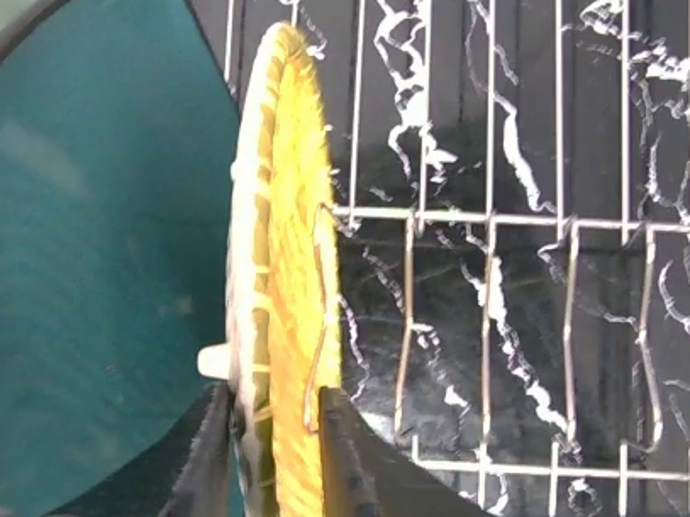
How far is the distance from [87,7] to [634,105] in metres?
0.271

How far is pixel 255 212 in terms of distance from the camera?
13.6 centimetres

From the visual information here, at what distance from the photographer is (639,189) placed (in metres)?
0.336

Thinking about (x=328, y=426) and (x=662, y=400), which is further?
(x=662, y=400)

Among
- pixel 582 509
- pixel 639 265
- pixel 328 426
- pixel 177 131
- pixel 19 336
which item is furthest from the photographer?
pixel 639 265

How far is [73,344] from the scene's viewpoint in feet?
0.542

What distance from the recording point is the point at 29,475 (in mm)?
148

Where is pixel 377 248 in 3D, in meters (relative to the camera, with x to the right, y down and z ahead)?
(0.015, -0.004, 0.321)

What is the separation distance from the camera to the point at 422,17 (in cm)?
34.3

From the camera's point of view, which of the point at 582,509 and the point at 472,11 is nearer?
the point at 582,509

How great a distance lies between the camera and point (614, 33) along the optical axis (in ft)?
1.145

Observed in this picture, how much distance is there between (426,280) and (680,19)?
184 millimetres

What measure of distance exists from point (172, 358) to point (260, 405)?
0.093 m

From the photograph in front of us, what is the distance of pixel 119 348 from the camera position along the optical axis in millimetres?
184

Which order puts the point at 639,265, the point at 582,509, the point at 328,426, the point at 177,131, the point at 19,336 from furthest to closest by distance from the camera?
the point at 639,265, the point at 582,509, the point at 177,131, the point at 19,336, the point at 328,426

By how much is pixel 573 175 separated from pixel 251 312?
0.247 meters

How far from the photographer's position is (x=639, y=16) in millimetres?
352

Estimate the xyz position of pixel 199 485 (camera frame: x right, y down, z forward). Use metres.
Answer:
(-0.020, 0.031, 0.086)

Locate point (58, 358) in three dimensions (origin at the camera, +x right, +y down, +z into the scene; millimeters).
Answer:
(-72, 25, 159)

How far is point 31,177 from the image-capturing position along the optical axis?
0.151 m

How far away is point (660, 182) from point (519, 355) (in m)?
0.110

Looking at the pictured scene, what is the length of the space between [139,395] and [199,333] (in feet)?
0.132

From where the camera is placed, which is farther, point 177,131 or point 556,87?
point 556,87
